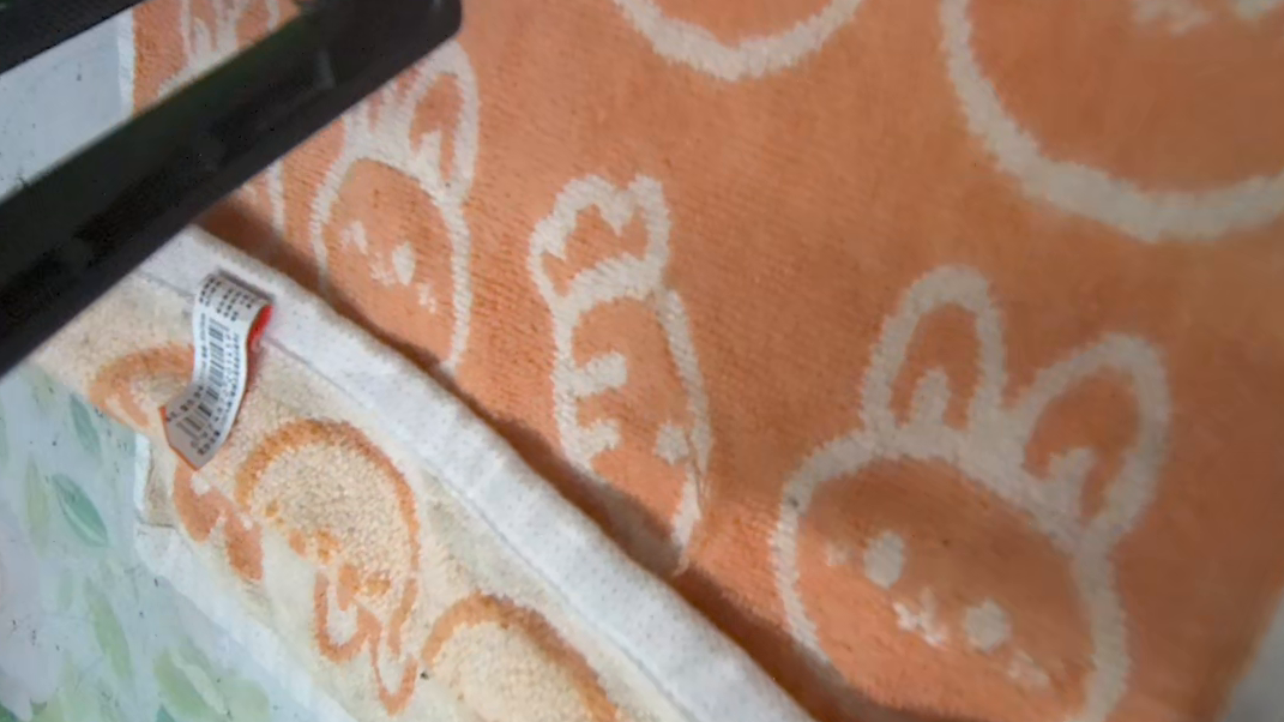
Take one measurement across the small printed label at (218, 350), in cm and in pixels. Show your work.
Actual size ≈ 4.3 cm
Opposite edges: (186, 460), (240, 279)
Size in pixels = √((240 − 186)² + (460 − 279)²) = 189 px
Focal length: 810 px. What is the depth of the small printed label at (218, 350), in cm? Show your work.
Distance = focal length × actual size ÷ size in pixels = 810 × 4.3 ÷ 189 = 18.4 cm
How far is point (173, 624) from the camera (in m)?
0.247
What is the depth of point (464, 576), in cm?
15.8
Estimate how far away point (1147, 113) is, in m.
0.090
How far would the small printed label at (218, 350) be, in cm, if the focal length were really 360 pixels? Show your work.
Distance = focal length × actual size ÷ size in pixels = 360 × 4.3 ÷ 189 = 8.2 cm
